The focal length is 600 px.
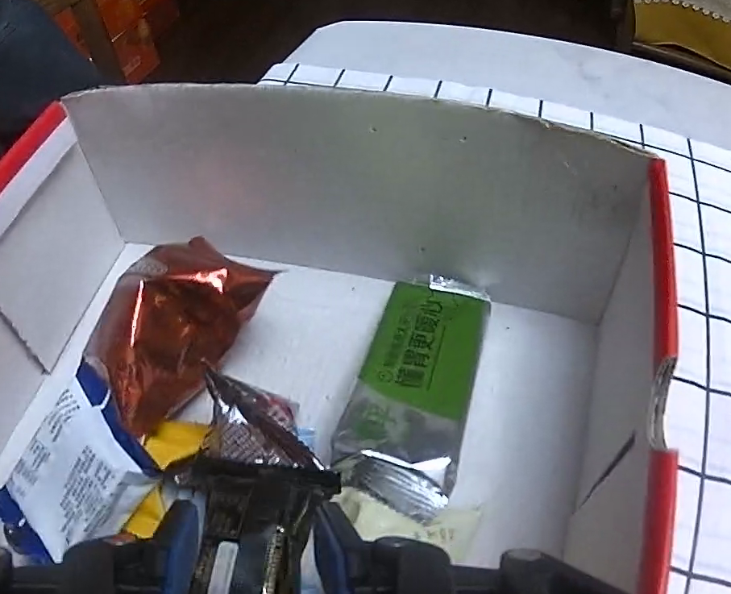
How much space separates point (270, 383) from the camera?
0.28m

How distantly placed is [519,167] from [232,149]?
0.13 meters

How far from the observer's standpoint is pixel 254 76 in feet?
5.93

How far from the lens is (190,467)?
0.21 meters

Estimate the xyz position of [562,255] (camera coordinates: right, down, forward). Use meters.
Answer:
(0.088, -0.020, 0.259)

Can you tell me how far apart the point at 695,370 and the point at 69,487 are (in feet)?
0.96

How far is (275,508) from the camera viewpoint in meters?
0.19

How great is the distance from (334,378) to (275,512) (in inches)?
3.74

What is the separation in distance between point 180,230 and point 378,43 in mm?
265

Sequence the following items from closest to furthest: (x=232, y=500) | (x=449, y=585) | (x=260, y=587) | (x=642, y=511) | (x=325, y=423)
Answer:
(x=449, y=585), (x=642, y=511), (x=260, y=587), (x=232, y=500), (x=325, y=423)

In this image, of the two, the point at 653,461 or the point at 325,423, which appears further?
the point at 325,423

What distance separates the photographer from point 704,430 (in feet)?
0.82

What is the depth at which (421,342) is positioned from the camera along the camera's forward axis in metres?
0.25

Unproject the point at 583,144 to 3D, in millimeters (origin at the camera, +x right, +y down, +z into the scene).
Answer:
(84, -59, 214)

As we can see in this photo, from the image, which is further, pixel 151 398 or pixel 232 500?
pixel 151 398

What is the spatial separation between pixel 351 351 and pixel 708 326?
19.4 centimetres

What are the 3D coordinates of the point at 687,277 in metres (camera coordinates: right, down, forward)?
(0.184, -0.016, 0.308)

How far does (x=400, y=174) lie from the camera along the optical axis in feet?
0.84

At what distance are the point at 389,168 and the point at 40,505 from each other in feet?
0.67

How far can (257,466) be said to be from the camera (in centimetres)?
20.2

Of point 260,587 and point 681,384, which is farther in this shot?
point 681,384

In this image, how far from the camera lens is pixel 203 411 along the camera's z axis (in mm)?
263

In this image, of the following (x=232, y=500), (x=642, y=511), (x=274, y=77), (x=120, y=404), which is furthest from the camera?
(x=274, y=77)
